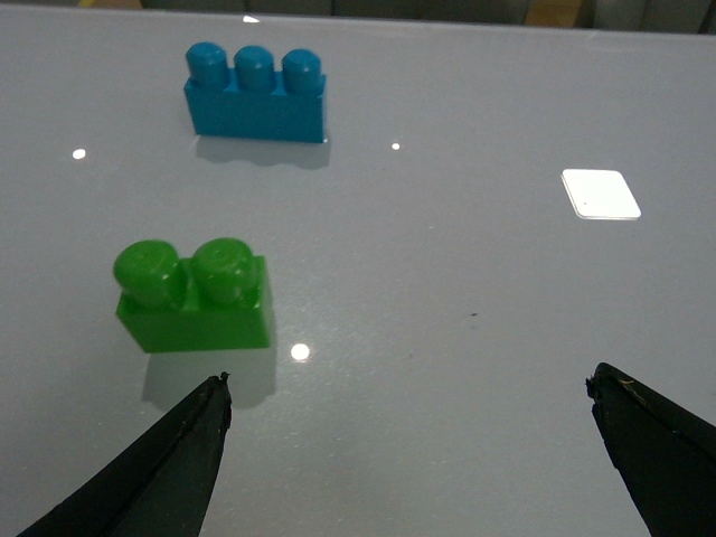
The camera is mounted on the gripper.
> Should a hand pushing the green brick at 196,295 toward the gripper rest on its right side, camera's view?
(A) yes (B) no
B
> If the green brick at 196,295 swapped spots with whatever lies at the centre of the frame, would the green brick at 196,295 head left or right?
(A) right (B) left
A
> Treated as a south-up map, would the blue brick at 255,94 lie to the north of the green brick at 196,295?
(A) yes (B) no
B
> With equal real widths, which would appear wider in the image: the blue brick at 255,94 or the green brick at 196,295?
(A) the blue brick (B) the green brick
B
